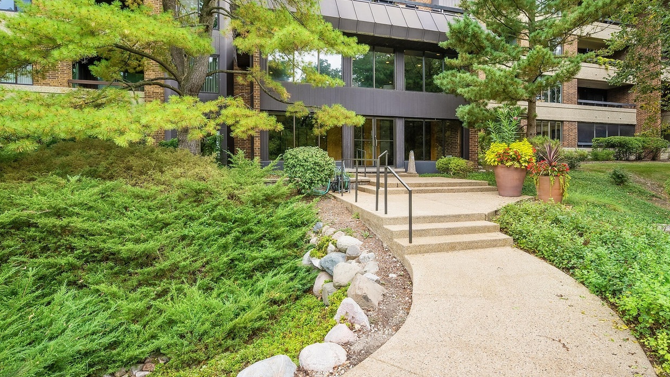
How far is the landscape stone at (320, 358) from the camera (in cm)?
258.0
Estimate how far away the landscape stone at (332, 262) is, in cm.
447.1
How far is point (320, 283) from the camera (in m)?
4.34
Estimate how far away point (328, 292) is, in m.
3.94
